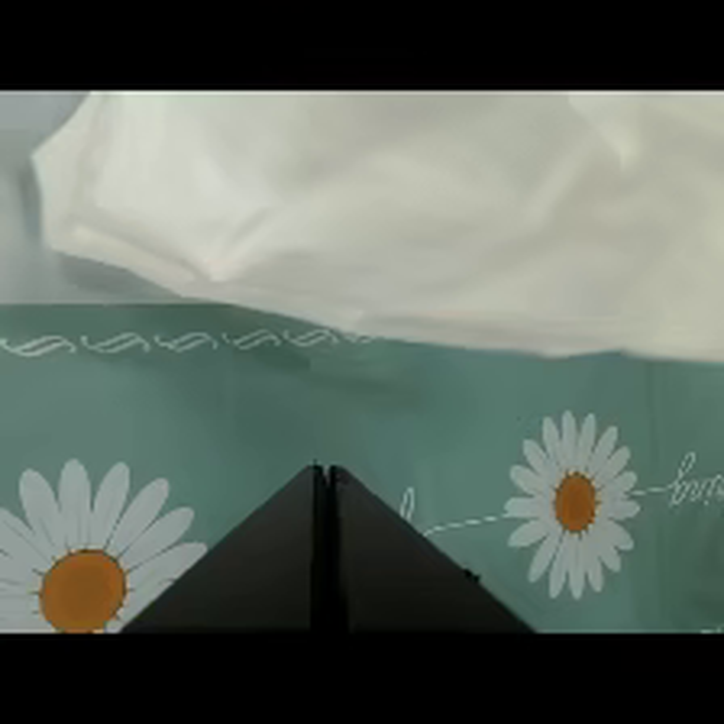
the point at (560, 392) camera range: 19.8 in
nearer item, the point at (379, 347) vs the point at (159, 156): The point at (159, 156)
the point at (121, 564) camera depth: 14.2 in
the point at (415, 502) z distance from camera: 17.5 in
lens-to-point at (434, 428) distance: 17.8 in
